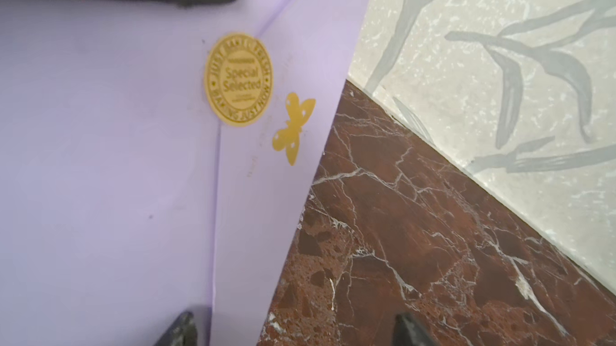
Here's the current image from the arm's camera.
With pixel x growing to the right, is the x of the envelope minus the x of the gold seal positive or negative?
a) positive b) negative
b)
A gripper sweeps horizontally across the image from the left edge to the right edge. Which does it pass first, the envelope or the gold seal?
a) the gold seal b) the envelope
b)
